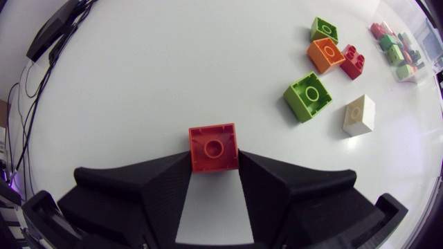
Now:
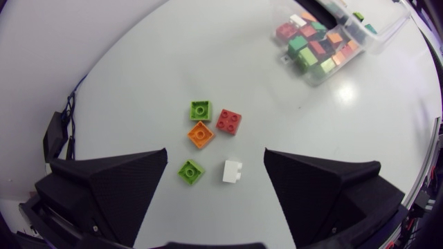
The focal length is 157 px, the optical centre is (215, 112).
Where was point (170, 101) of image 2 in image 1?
[275, 9]
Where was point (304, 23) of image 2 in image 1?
[391, 31]
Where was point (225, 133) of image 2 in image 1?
[344, 73]
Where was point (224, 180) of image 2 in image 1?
[364, 121]
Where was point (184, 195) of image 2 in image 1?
[269, 144]
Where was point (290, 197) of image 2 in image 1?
on the gripper
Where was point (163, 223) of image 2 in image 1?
hidden
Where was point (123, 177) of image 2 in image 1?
on the gripper
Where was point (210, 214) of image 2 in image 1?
hidden
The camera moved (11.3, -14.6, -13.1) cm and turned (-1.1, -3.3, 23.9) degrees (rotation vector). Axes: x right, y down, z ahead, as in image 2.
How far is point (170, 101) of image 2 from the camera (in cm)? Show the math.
Match in image 1: (275, 9)
Lens distortion: too large to triangulate
Estimated depth ≈ 29.5 cm
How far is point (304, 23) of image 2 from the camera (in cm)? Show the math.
Match in image 1: (391, 31)
Lens distortion: too large to triangulate
Estimated depth ≈ 22.6 cm
